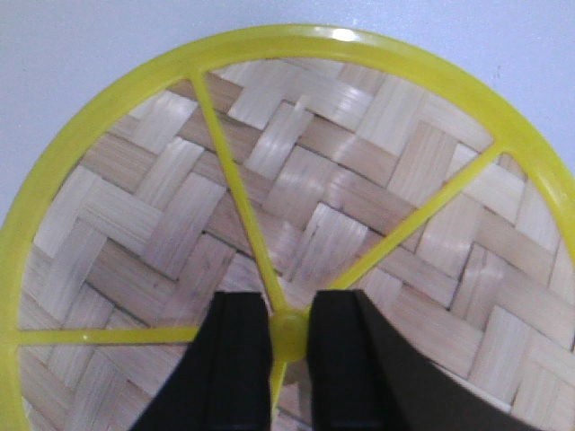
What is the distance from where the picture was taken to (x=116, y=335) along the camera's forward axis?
134 mm

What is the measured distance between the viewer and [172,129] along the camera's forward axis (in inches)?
6.09

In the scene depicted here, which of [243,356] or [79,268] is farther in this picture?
[79,268]

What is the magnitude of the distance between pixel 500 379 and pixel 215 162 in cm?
11.3

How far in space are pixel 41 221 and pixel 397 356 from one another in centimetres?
12.4

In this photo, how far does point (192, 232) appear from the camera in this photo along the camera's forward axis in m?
0.14

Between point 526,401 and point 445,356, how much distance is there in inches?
1.05

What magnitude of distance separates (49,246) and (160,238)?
0.123ft

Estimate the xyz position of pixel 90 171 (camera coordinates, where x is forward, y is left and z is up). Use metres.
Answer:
(0.152, 0.066, 0.012)

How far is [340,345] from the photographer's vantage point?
9.2 centimetres

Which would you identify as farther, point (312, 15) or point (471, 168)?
point (312, 15)

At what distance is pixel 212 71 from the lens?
0.529 feet

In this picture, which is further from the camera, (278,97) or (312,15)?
(312,15)

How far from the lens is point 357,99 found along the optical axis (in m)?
0.16

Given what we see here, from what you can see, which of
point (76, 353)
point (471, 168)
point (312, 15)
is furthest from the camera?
point (312, 15)

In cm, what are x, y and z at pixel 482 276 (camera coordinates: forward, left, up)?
(14.5, -6.5, -2.3)

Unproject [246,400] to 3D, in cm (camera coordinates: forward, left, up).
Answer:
(7.5, 0.6, -3.3)

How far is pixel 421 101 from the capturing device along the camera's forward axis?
0.526 feet

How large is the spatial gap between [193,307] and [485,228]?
0.327 ft

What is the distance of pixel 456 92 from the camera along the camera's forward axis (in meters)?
0.16

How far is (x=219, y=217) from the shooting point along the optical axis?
14.4 centimetres

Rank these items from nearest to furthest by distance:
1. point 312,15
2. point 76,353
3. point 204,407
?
point 204,407 < point 76,353 < point 312,15

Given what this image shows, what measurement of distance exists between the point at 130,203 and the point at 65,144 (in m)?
0.03
